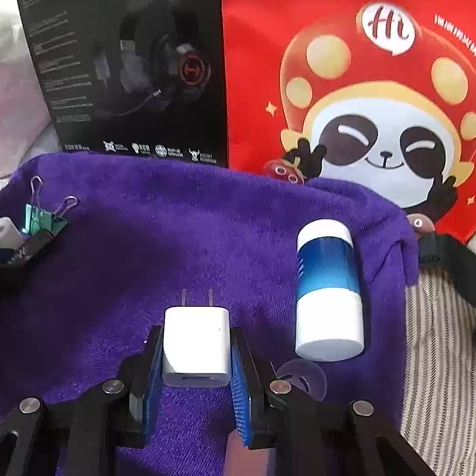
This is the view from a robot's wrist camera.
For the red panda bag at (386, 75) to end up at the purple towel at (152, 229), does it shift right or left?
left
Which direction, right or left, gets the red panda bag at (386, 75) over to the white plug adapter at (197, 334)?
left
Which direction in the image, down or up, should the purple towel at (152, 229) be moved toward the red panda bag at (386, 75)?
up
